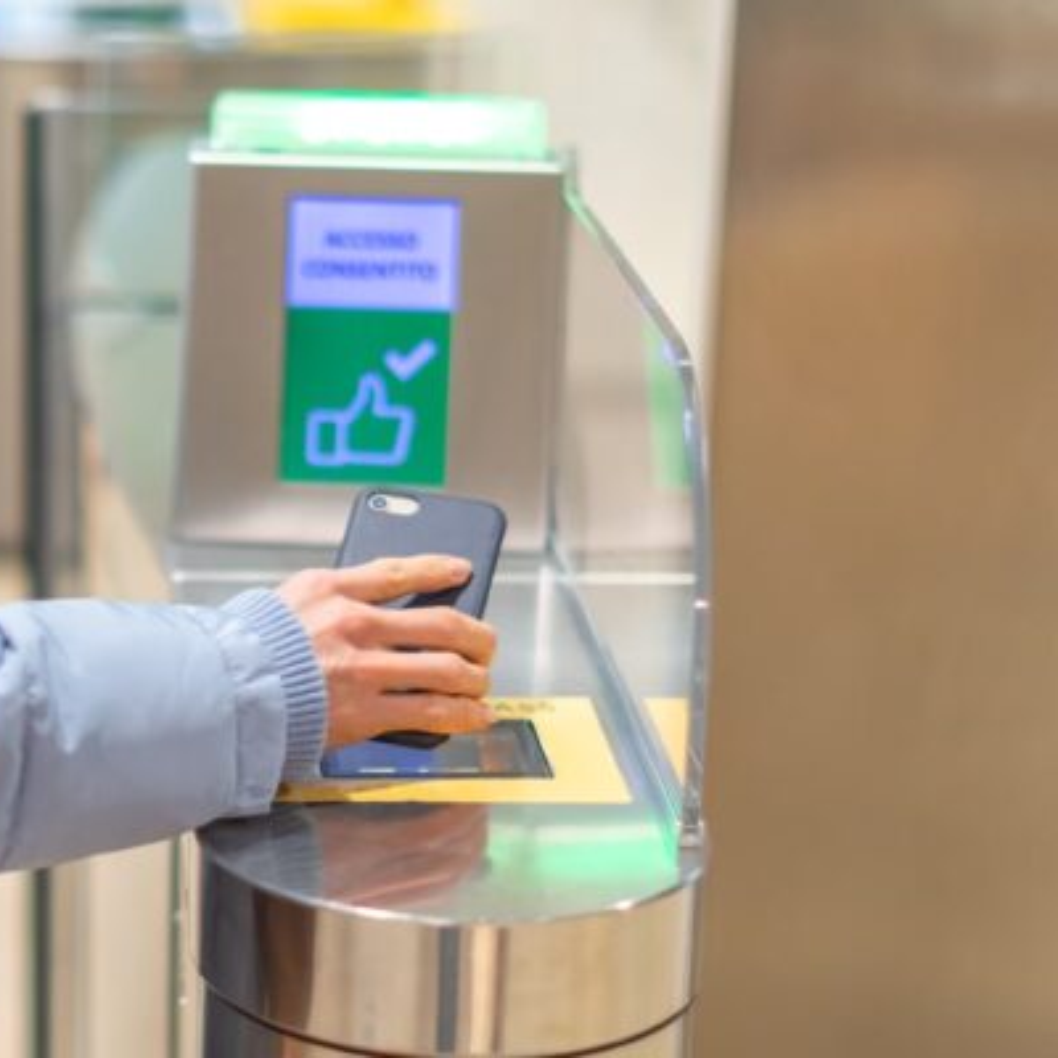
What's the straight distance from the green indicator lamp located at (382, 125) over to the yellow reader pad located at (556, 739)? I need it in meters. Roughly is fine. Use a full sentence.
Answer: In the real scene, the green indicator lamp located at (382, 125) and the yellow reader pad located at (556, 739) are separated by 0.4 m, point to point.
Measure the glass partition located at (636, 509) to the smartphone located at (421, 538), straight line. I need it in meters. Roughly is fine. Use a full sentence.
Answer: Going straight from the glass partition located at (636, 509) to the smartphone located at (421, 538) covers 0.2 m.
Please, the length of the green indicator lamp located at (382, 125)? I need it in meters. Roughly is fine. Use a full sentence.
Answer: In the real world, the longest dimension of the green indicator lamp located at (382, 125) is about 0.2 m.
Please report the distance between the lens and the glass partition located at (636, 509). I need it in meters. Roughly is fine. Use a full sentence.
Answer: The glass partition located at (636, 509) lies at roughly 2.0 m from the camera.
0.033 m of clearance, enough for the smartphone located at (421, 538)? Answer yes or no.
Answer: No.
